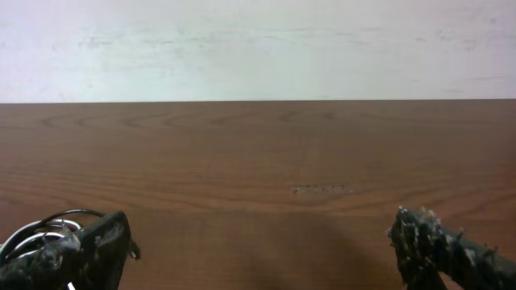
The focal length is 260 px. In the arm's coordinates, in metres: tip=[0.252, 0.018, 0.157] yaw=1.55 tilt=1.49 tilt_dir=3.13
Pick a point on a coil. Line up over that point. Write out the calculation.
Coil: at (40, 234)
Spot straight below the gripper: below the picture
Offset right in the picture ≈ -0.250 m
Offset up in the picture ≈ 0.135 m
Picture right, in the arm's axes = (cos(yaw), sin(yaw)) = (cos(1.55), sin(1.55)) = (0.021, 1.000)
Picture up, in the arm's axes = (-sin(yaw), cos(yaw)) = (-1.000, 0.021)
Move = offset right · picture right + offset up · picture up = -0.250 · (0.021, 1.000) + 0.135 · (-1.000, 0.021) = (-0.140, -0.247) m
Goal = tip + move = (0.252, 0.018) + (-0.140, -0.247) = (0.112, -0.229) m
Length of the move = √((-0.140)² + (-0.247)²) = 0.284 m
Lined up to begin with (within 0.02 m)? 0.284 ≥ 0.02, so no
